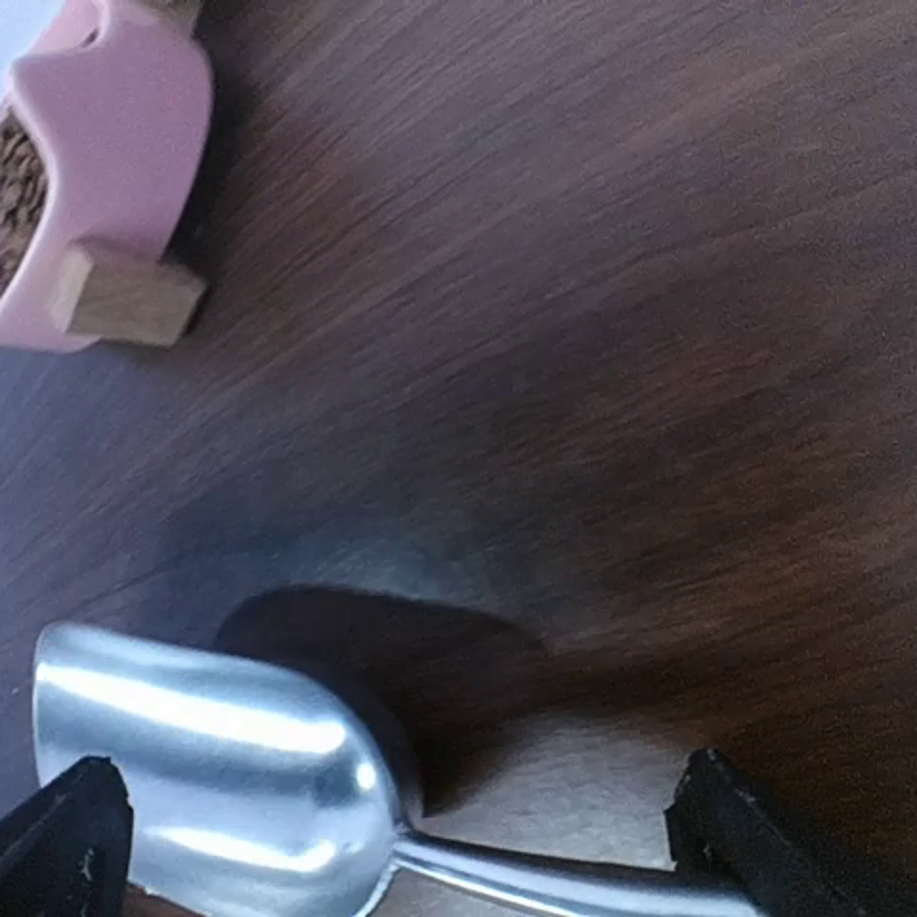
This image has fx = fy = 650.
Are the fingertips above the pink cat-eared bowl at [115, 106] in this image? no
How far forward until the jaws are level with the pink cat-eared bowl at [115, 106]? 10.3 cm
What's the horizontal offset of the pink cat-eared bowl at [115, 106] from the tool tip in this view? left by 7.3 cm
